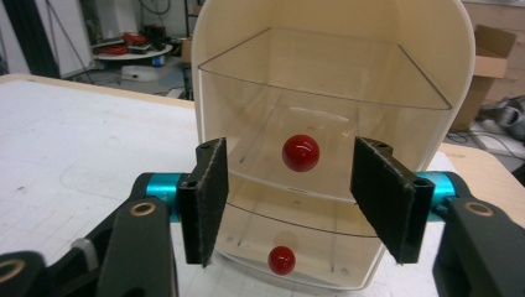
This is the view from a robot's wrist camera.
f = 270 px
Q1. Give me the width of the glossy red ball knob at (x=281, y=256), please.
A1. 1.7 cm

